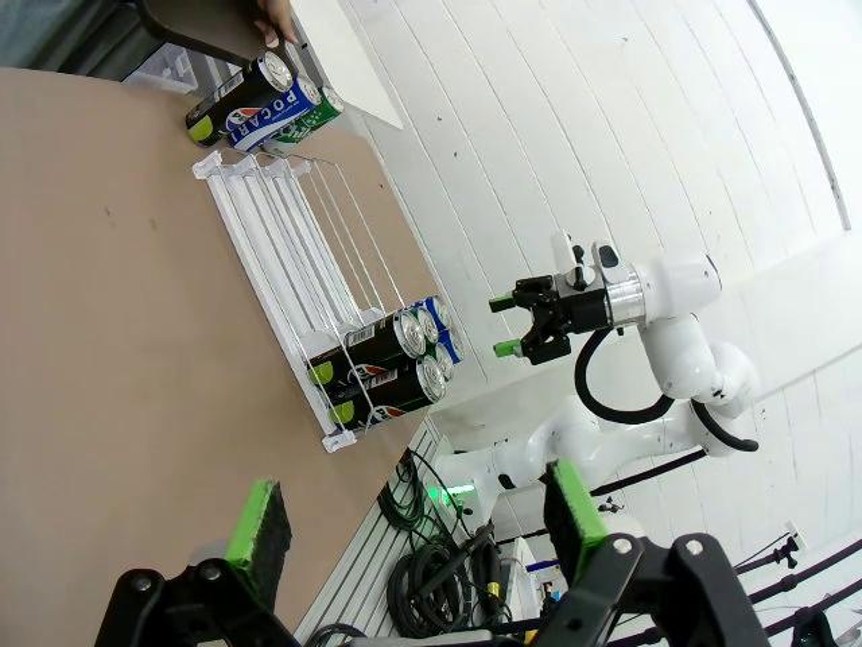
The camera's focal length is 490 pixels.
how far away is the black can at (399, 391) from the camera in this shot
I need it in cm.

53.5

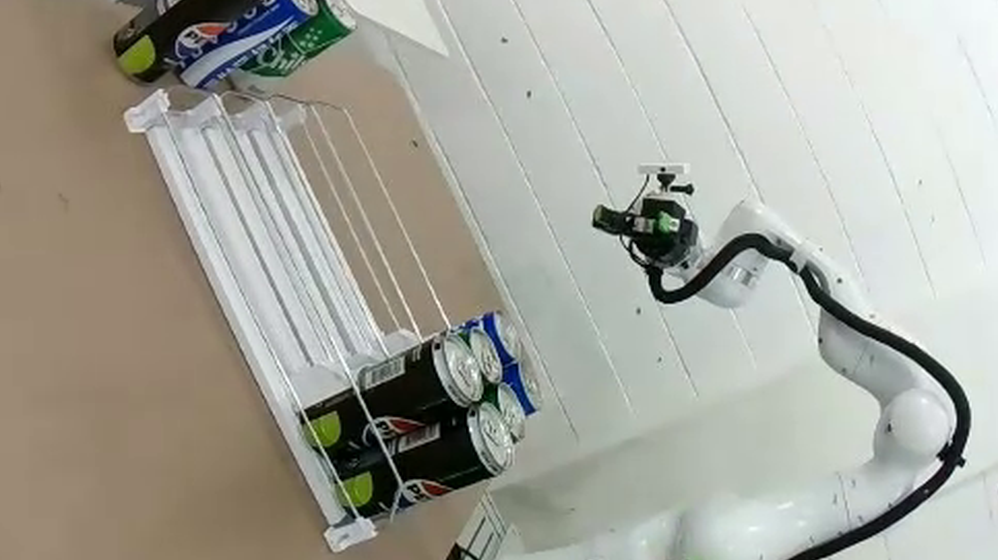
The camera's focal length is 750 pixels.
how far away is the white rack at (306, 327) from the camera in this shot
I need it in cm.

63.0

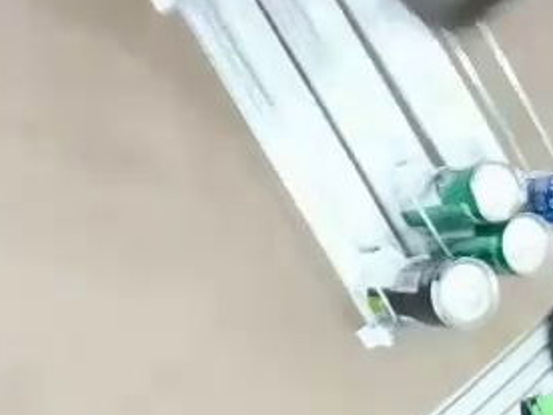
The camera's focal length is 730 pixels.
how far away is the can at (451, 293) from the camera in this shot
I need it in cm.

54.3

